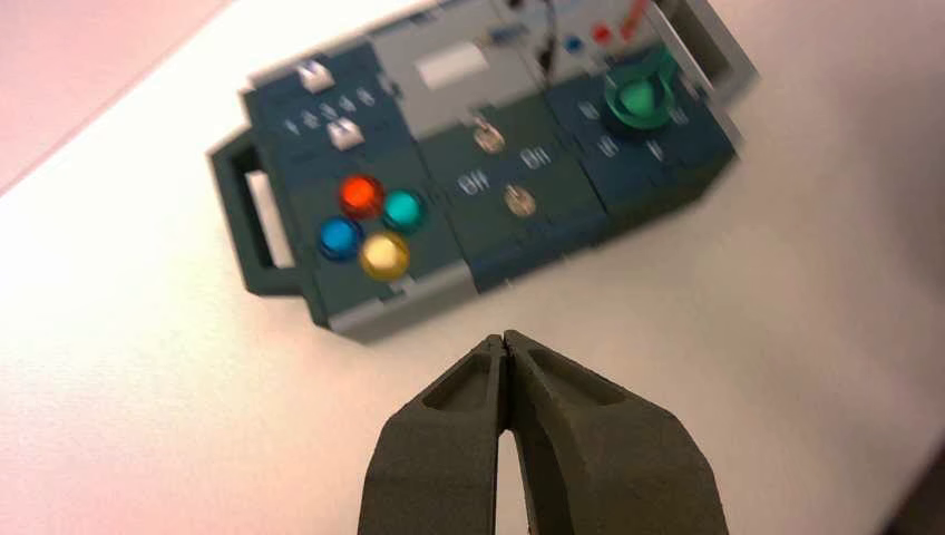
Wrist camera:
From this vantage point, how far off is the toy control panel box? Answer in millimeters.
Approximately 341 mm.
